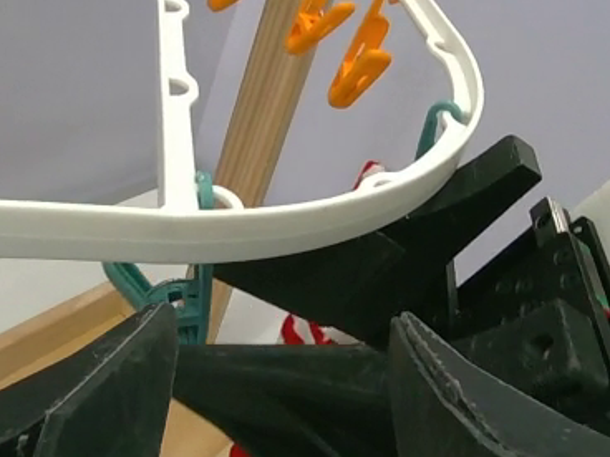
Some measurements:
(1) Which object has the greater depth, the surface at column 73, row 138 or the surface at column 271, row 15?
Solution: The surface at column 73, row 138, it's more distant.
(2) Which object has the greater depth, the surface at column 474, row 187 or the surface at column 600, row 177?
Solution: The surface at column 600, row 177, it's more distant.
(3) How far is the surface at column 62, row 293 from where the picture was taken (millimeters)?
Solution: 716 millimetres from the camera.
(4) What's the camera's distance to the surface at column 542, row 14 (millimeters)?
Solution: The surface at column 542, row 14 sits about 705 millimetres away.
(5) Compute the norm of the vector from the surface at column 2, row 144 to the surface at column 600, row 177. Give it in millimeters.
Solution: Looks like 656 millimetres.
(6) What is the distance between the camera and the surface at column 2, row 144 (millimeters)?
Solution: I'd say 699 millimetres.
